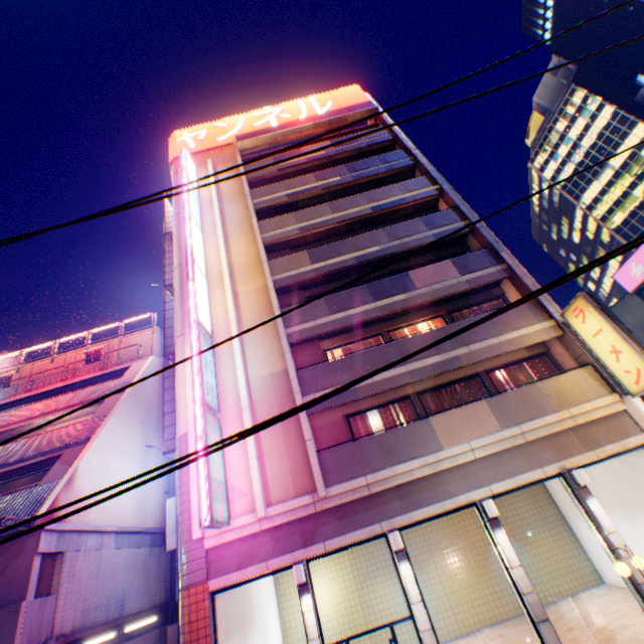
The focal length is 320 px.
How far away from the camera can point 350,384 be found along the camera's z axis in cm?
281

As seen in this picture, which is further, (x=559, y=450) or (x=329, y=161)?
(x=329, y=161)

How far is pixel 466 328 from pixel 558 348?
12.8 m

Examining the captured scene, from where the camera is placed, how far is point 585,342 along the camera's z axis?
11.2 metres

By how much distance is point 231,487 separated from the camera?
418 inches

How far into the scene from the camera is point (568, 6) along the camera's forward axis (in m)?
44.4

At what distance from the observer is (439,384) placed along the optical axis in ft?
42.8

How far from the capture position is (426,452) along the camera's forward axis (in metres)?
10.4

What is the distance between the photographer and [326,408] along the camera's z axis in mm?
11570

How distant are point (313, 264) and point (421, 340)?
6273 millimetres

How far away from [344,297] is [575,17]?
60.4 m

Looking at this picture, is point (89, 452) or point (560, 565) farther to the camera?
point (560, 565)

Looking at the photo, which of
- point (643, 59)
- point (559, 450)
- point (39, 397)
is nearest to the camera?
point (559, 450)

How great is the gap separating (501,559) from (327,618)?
9.52 metres

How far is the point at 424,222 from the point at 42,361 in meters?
26.4

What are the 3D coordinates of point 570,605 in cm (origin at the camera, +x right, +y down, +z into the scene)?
(974, 1113, 1265)

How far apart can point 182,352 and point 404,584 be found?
1130 centimetres

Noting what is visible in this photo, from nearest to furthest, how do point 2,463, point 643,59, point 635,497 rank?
point 635,497 → point 2,463 → point 643,59

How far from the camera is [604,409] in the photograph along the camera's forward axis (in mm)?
10547

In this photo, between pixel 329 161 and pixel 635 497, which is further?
pixel 329 161

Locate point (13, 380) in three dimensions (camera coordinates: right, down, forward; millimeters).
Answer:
(-19710, 3762, 20578)

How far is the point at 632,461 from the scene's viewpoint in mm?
10742

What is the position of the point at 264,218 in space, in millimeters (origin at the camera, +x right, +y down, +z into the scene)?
(-3568, -6361, 19859)
